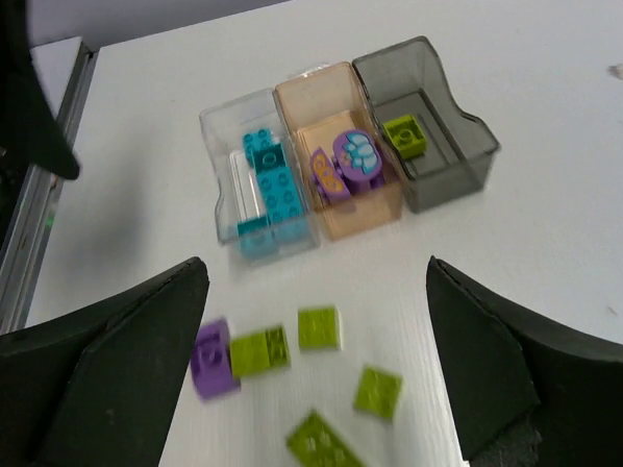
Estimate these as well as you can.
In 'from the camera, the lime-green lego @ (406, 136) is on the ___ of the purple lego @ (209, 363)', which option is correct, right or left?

Right.

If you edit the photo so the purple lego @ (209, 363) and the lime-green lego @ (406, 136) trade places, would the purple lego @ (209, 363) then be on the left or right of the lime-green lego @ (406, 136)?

Right.

